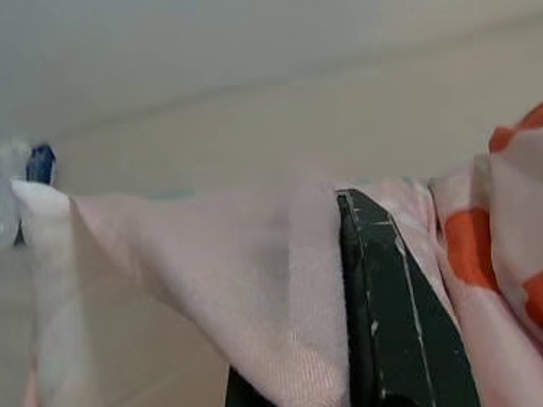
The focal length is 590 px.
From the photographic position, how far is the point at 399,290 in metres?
0.07

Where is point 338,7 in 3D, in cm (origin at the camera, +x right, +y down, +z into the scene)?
(9.7, -28.1, 82.6)

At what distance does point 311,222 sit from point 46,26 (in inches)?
32.31

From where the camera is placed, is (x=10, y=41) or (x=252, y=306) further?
(x=10, y=41)

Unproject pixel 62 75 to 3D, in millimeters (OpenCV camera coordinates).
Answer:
(-298, -183, 843)

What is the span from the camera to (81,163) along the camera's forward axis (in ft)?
2.78

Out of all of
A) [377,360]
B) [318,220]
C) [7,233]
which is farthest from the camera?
[7,233]

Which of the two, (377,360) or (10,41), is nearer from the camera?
(377,360)

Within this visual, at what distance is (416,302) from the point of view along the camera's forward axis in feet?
0.24

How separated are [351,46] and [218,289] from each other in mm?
827

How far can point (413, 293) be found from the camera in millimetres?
74

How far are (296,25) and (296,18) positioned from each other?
11 millimetres

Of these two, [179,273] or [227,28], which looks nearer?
[179,273]

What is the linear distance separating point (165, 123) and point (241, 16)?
7.62 inches

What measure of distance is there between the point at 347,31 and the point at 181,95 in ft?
0.87

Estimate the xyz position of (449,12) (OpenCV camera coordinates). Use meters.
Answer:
(0.265, -0.284, 0.846)

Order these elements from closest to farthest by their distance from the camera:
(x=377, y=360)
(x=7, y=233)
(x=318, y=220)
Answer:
(x=377, y=360) → (x=318, y=220) → (x=7, y=233)

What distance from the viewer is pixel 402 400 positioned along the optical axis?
64 mm

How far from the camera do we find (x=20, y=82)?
84.4 centimetres

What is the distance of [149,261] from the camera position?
9.2 centimetres

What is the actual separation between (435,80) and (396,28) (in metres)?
0.11

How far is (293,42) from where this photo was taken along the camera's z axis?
849 mm

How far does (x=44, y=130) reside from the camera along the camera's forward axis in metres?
0.89
